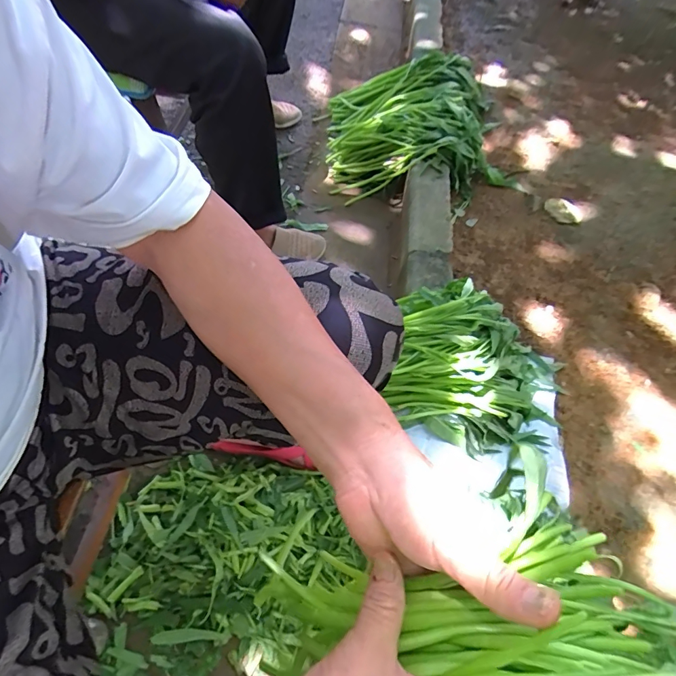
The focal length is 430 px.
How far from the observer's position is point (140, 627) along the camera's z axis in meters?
0.599

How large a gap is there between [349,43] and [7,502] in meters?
1.544

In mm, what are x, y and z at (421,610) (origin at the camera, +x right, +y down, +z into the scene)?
(48, 155, 241)

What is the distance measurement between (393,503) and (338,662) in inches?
3.10

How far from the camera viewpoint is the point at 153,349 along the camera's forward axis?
33.4cm

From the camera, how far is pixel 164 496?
0.674m

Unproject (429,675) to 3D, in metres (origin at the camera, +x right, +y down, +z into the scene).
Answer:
(0.046, 0.170, 0.214)

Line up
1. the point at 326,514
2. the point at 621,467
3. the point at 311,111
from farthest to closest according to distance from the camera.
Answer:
the point at 311,111, the point at 621,467, the point at 326,514

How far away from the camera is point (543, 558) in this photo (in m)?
0.235

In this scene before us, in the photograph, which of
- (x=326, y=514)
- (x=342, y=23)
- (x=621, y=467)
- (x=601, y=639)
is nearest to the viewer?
(x=601, y=639)

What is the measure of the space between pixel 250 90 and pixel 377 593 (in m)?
0.636

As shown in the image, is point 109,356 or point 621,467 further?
point 621,467

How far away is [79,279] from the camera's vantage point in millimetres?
354

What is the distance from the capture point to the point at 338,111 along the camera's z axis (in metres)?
1.154

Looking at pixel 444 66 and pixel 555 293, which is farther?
pixel 444 66

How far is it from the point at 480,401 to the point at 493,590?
1.466ft

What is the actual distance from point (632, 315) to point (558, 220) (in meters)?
0.275

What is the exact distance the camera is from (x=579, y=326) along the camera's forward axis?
86.2 cm

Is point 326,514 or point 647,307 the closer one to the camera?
point 326,514

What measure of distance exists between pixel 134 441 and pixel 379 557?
25.0 cm

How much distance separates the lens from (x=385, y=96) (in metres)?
1.030

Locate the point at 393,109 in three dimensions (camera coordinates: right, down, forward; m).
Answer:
(0.130, -0.536, 0.997)

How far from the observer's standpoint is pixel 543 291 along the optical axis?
0.895m
